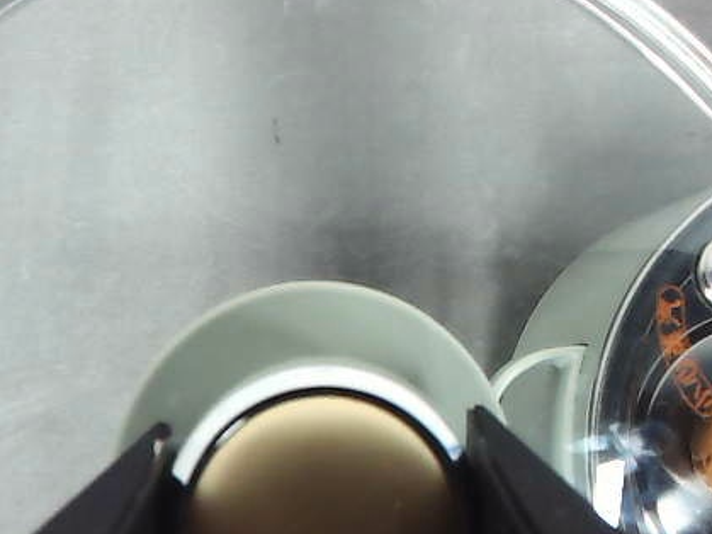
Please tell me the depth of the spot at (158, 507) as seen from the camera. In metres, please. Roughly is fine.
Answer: 0.09 metres
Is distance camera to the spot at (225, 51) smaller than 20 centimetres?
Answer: no
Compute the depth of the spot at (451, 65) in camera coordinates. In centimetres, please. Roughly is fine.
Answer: 45 centimetres
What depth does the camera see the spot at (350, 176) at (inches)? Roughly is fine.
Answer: 17 inches
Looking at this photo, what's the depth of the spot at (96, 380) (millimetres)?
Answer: 404 millimetres
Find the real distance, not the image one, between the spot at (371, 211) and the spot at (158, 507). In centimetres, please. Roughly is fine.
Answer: 34 centimetres
